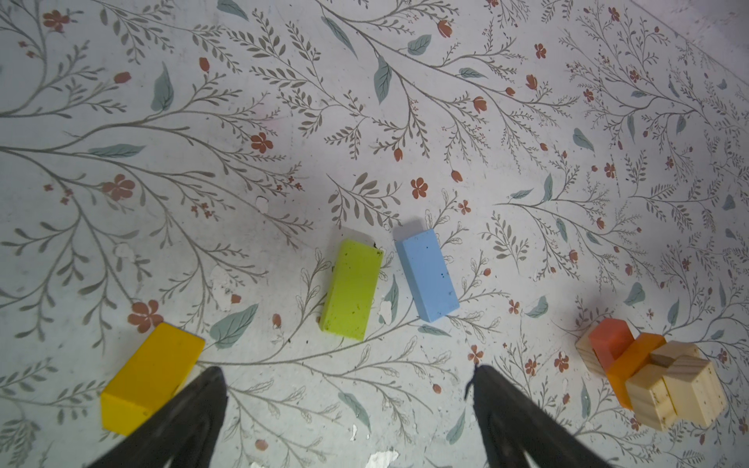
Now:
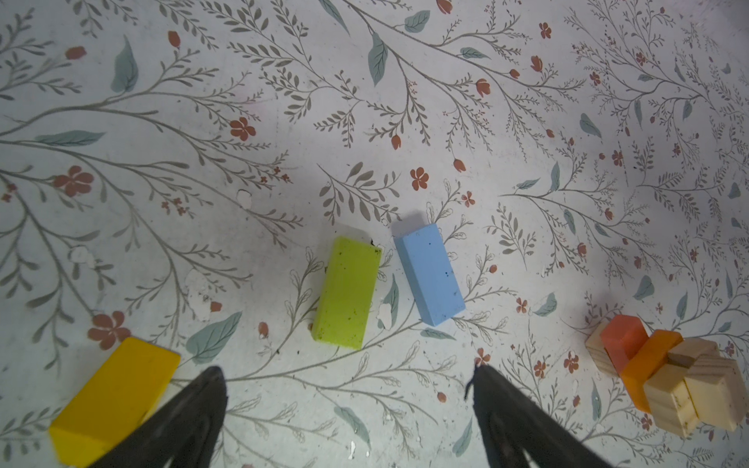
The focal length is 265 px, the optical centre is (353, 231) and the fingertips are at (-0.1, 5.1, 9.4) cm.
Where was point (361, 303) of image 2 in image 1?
[364, 300]
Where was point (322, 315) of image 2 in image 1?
[329, 309]
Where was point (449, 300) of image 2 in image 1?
[445, 299]
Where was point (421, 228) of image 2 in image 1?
[420, 233]
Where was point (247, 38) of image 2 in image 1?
[267, 62]
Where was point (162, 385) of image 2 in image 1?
[189, 366]
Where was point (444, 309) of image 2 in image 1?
[440, 307]
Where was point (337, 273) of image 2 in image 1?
[343, 272]
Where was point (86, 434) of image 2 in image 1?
[130, 401]
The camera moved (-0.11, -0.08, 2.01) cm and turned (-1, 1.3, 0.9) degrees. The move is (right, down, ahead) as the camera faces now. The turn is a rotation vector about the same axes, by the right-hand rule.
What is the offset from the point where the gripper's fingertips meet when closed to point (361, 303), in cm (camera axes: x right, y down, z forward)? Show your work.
Match in image 1: (364, 300)
Lens distortion: small
Without the rotation = (364, 300) rotated by (1, -1.3, -0.9) degrees = (359, 295)
Shift in y = 295 - 303 = -8 px, too small to triangulate
Estimated depth: about 16.3 cm
Right of the camera: about 0.5 cm
Down from the camera: about 4.2 cm
Offset = (right, down, depth) - fingertips = (0.5, 4.2, 16.3) - (-0.1, 5.1, 9.4) = (0.6, -0.9, 6.9) cm
If I closed now, would that point be between the fingertips? no
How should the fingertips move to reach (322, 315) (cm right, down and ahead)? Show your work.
Match in image 1: (329, 309)
Lens distortion: small, but non-square pixels can throw off triangulation
Estimated depth: about 15.6 cm
Right of the camera: about -1.8 cm
Down from the camera: about 4.7 cm
Offset = (right, down, depth) - fingertips = (-1.8, 4.7, 15.6) - (-0.1, 5.1, 9.4) = (-1.7, -0.4, 6.2) cm
If I closed now, would that point be between the fingertips? no
